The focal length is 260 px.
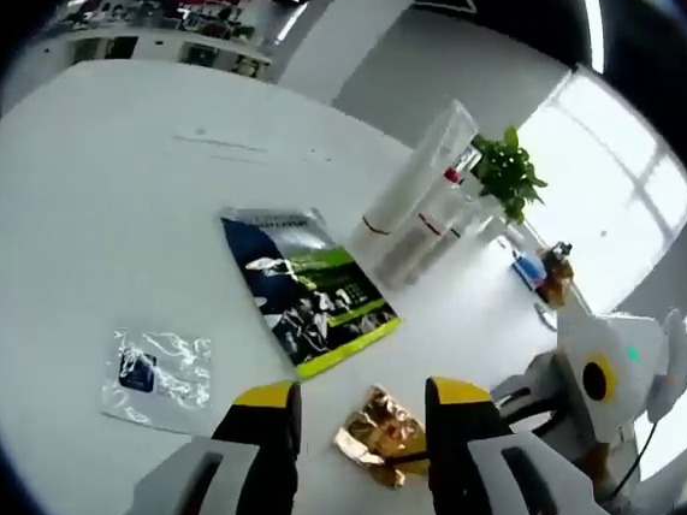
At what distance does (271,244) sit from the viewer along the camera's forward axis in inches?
8.14

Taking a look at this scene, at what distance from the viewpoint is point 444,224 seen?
0.723 feet

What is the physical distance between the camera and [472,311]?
34.2 cm

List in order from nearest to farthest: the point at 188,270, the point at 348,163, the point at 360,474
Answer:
the point at 360,474, the point at 188,270, the point at 348,163

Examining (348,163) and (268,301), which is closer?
(268,301)

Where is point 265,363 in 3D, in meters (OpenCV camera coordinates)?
(-0.048, 0.064, 0.140)

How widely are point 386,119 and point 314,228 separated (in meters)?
2.840

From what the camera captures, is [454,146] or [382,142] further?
[382,142]

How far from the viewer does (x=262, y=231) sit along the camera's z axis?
0.693 feet

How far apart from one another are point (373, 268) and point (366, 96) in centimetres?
318.2

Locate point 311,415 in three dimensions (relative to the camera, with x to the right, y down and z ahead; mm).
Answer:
(-21, 94, 130)

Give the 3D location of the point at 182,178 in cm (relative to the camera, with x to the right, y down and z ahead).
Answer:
(-15.4, -7.5, 19.8)

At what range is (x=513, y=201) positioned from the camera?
2.338 ft

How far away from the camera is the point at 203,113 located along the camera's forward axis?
0.306 metres

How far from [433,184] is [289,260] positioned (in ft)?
0.527

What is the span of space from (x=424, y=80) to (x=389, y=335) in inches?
116.88

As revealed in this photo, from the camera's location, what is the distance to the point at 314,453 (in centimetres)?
11.3

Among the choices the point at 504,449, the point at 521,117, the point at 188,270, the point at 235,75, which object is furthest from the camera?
the point at 521,117

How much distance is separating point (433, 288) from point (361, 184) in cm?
21.4

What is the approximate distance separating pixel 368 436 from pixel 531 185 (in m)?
0.914

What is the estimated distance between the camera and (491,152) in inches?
27.51

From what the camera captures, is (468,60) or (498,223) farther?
(468,60)

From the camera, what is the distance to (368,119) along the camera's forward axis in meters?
2.738
